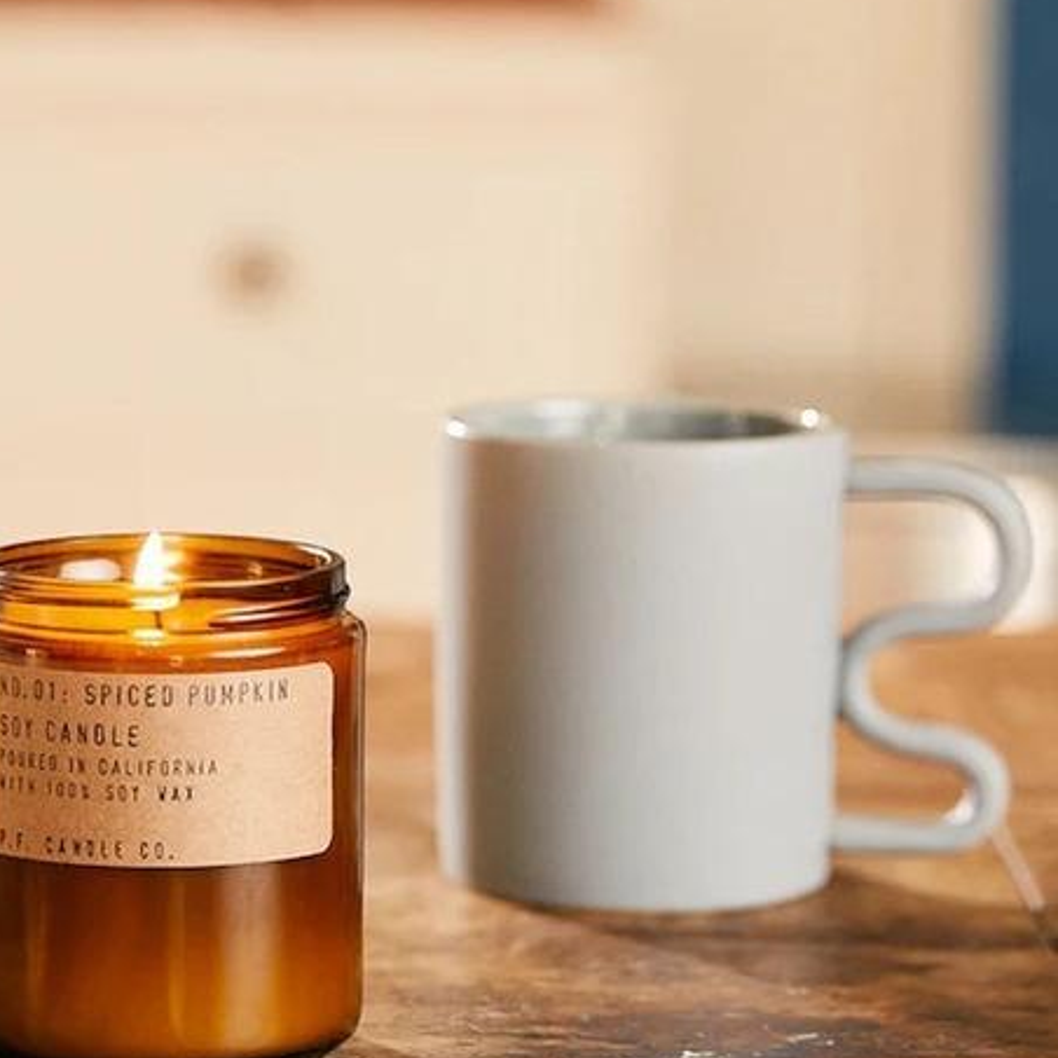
> Jaw opening for the white ceramic mug at <677, 654>? No need to be exact. Spell it out.
four inches
> Can u tell how long the wavy mug handle at <935, 619> is
No need to be exact. Spell it out.
three inches
> checking depth order, the amber glass candle jar at <157, 806> or the white ceramic mug at <677, 654> nearer the camera?
the amber glass candle jar
> Depth estimate for the mug rim at <626, 417>, please. No need to be exact. Spell it out.
forty-one inches
> Judging from the image, how far is the white ceramic mug at <677, 654> from the mug rim at <626, 417>? No need to be exact. Spell it out.
three inches
> length the mug rim at <626, 417> please
No need to be exact. Spell it out.
three inches
> Quick one: is the wavy mug handle at <935, 619> under 2 inches wide? (Y/N)
Y
